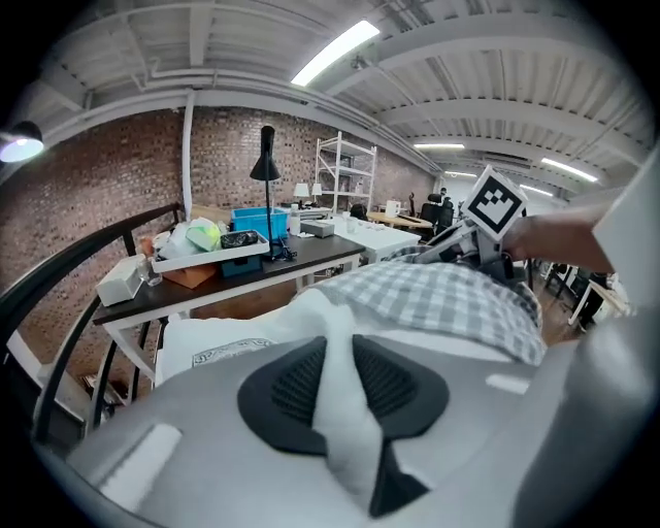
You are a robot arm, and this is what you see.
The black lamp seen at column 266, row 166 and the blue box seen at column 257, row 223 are 0.34 meters apart.
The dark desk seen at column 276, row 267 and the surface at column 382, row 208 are 4.14 meters apart.
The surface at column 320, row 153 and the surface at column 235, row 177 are 1.60 meters apart.
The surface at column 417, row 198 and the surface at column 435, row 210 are 3.27 meters apart.
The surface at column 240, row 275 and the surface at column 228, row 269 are 0.05 meters apart.
